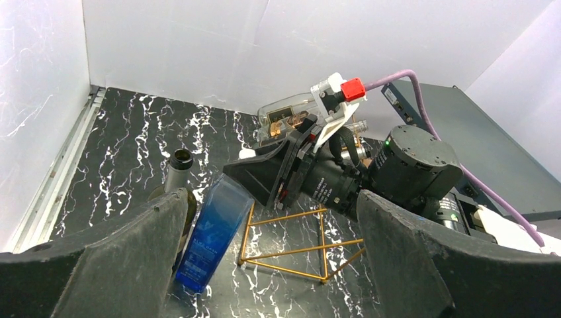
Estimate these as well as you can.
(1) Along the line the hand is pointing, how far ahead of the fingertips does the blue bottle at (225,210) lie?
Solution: About 0.111m
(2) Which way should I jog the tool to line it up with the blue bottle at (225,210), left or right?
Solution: Left
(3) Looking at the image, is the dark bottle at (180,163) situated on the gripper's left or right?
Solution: Left
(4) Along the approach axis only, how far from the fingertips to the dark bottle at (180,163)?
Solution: About 0.139m
